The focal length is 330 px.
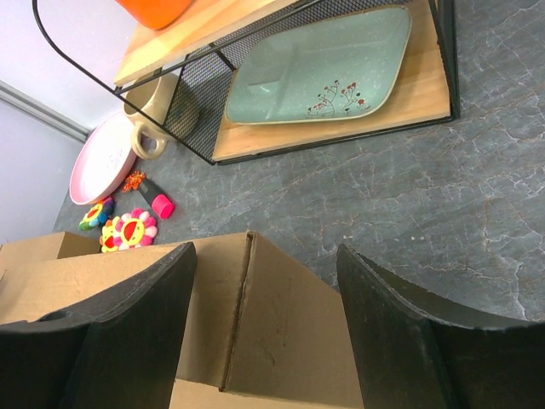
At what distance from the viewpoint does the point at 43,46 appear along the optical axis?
1.897 feet

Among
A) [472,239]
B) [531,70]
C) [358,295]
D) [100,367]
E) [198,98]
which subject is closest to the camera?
[100,367]

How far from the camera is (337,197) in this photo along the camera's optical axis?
332mm

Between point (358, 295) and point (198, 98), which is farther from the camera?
point (198, 98)

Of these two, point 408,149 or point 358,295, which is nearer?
point 358,295

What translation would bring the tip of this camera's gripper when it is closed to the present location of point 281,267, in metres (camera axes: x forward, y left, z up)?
(0.005, -0.007, -0.008)

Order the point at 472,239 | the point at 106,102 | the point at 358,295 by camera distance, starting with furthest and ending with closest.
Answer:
the point at 106,102 > the point at 472,239 > the point at 358,295

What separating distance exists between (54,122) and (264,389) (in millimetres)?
846

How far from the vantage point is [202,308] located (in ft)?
0.440

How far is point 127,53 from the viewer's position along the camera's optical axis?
33.9cm

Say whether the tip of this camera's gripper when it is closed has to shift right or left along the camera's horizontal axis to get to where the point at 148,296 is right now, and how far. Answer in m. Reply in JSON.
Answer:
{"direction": "left", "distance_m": 0.032}

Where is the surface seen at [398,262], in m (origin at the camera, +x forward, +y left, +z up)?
(0.276, -0.106, -0.047)

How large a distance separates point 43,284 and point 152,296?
0.183 meters

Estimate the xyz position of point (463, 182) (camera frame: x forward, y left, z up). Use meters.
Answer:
(0.270, -0.158, 0.019)

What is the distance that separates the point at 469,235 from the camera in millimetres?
254

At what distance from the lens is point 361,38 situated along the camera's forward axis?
0.349m

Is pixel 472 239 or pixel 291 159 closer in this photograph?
pixel 472 239

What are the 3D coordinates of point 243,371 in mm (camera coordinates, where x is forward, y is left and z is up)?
(120, 10, -61)

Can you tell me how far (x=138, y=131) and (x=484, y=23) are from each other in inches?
16.63

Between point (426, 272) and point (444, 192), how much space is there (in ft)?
0.227

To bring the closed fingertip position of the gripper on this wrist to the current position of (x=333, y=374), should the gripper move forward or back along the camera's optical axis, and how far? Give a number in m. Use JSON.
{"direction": "forward", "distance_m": 0.034}

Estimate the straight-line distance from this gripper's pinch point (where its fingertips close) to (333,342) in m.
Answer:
0.081

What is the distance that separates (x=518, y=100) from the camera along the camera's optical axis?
0.270 metres

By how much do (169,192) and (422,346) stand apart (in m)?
0.469

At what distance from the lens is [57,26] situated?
53.3 cm

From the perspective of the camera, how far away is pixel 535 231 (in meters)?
0.232

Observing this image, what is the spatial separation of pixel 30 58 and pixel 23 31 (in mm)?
68
